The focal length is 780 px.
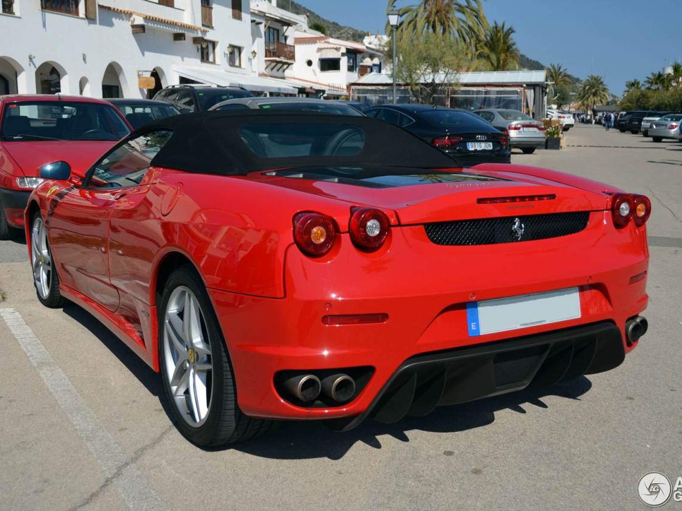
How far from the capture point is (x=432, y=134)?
14174mm

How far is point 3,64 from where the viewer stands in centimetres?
2866

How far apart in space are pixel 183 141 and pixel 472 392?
1909 millimetres

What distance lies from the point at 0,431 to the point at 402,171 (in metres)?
2.25

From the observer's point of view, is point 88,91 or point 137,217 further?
point 88,91

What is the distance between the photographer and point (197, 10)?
37742mm

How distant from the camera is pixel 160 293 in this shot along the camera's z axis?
3.66 metres

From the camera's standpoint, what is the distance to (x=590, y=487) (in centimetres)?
304

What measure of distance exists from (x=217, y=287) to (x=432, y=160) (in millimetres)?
1859

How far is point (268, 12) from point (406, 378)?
174 ft

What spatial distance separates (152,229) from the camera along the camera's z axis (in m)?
3.57

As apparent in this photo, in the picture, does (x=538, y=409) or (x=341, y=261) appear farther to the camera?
(x=538, y=409)

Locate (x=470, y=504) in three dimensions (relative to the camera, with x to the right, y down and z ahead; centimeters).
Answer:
(48, 92, 290)

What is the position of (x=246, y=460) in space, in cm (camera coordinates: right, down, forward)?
(-39, 86, 328)

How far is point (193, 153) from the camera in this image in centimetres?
380

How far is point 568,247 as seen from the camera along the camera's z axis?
130 inches

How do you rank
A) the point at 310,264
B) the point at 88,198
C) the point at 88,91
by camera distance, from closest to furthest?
the point at 310,264, the point at 88,198, the point at 88,91

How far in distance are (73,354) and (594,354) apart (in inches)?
121

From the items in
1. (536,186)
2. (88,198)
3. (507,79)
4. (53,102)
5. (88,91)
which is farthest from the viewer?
(507,79)

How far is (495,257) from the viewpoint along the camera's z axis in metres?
3.08

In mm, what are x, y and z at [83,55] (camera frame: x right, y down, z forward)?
(-9664, -7525, 29426)

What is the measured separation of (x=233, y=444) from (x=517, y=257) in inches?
57.1
